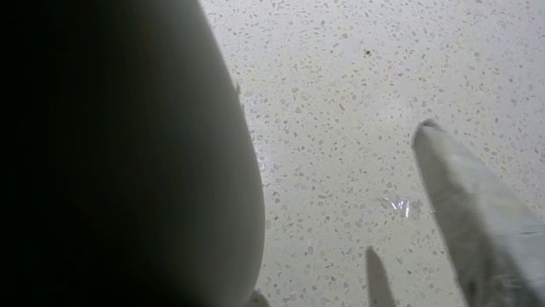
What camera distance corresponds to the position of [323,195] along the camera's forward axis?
203 mm

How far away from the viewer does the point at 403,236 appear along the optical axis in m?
0.198

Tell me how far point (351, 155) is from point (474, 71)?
4.28 inches

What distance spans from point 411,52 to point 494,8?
79 millimetres

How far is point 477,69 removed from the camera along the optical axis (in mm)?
235

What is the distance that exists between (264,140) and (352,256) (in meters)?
0.084

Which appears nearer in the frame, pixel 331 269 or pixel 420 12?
pixel 331 269

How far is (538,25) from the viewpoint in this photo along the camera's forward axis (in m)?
0.250

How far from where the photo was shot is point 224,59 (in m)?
0.228

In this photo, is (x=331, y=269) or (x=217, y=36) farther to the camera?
(x=217, y=36)

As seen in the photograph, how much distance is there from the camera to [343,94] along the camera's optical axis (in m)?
0.225

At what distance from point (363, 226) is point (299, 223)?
3.7 cm

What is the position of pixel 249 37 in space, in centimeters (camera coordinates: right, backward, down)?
(-1.5, -23.4, -7.8)

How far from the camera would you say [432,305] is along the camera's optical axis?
0.187 metres

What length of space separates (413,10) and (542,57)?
9.6cm

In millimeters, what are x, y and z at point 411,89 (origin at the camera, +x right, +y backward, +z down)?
(92, -228, -42)

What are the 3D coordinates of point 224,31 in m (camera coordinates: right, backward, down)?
(-0.032, -0.234, -0.082)

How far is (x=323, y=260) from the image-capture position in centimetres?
19.1

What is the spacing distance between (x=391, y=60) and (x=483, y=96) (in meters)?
0.065

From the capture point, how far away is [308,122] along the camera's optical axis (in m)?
0.217

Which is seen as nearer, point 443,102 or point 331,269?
point 331,269
